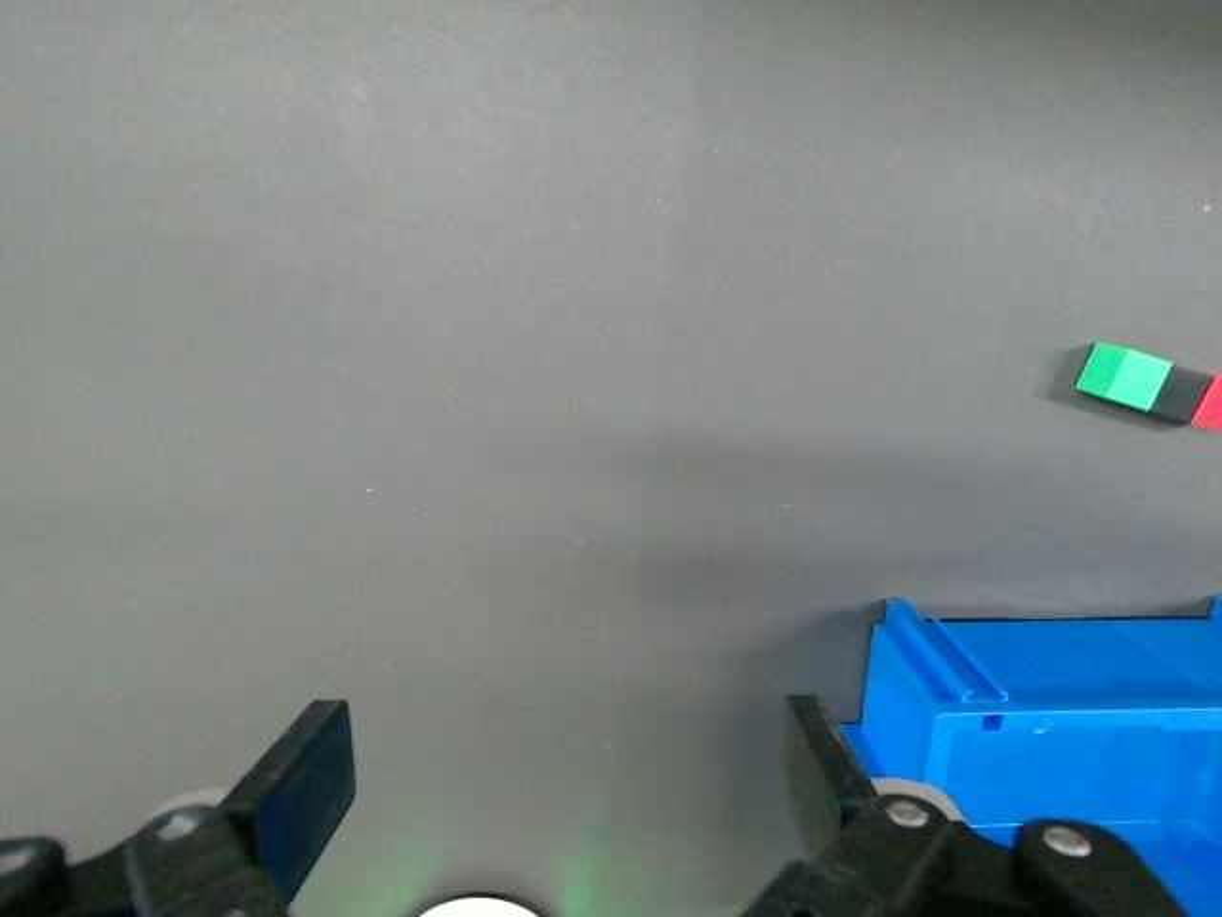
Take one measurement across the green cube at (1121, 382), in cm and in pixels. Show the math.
Actual span ~ 3.7 cm
Opposite edges: (1116, 402), (1132, 349)
Apparent span = sqrt((1132 - 1116)**2 + (402 - 349)**2) = 55 px
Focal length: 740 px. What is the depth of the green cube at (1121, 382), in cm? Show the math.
Distance = focal length * actual span / apparent span = 740 * 3.7 / 55 = 49.8 cm
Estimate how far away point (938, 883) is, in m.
0.095
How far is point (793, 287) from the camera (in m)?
0.514
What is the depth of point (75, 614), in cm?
56.6
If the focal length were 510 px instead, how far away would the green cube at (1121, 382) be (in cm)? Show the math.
Distance = focal length * actual span / apparent span = 510 * 3.7 / 55 = 34.3 cm
